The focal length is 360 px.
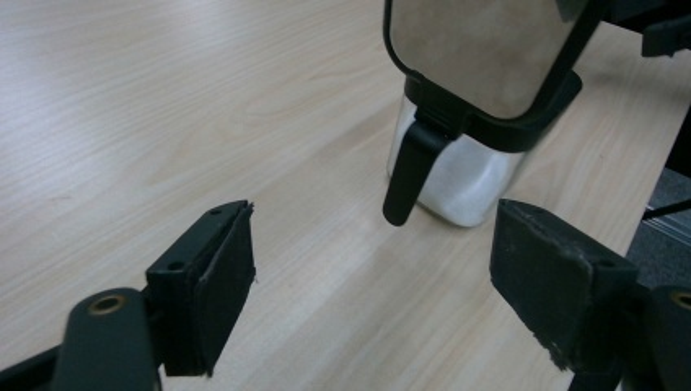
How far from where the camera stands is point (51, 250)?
18.9cm

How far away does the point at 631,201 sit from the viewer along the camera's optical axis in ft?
0.796

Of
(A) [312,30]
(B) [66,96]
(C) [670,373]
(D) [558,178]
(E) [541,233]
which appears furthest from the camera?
(A) [312,30]

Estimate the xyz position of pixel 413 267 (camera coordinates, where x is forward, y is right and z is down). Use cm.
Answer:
(19.7, 3.8, 4.0)

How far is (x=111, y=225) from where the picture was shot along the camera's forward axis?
201mm

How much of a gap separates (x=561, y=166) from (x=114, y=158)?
1.033ft

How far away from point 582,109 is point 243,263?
13.21 inches

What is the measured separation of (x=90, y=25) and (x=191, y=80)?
0.148 metres

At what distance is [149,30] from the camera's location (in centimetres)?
34.8

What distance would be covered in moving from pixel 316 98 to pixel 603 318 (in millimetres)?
260

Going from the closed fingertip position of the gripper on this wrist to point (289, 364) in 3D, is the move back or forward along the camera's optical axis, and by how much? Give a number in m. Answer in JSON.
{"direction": "forward", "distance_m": 0.047}

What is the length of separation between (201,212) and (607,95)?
36.8 centimetres

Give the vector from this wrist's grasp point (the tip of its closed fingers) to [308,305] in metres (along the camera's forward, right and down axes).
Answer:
(0.066, -0.028, 0.048)

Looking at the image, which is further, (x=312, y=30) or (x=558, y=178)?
(x=312, y=30)

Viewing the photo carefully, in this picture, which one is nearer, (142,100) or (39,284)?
(39,284)

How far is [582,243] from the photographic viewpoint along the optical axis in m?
0.073

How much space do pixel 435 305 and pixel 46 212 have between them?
22.7 centimetres

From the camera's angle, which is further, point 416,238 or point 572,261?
point 416,238

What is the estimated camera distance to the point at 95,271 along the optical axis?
0.183m

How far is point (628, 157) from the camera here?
273 millimetres

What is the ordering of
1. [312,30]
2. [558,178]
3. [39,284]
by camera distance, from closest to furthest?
[39,284], [558,178], [312,30]

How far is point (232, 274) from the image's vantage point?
8.3cm

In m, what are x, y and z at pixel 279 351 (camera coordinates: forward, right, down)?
(0.164, -0.031, 0.072)

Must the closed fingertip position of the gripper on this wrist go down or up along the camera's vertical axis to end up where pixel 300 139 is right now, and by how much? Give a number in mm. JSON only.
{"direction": "up", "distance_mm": 49}

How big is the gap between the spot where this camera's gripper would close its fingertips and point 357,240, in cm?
9.5

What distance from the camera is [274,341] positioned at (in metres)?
0.167

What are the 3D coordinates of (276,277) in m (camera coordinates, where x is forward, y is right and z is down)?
(0.188, -0.037, 0.044)
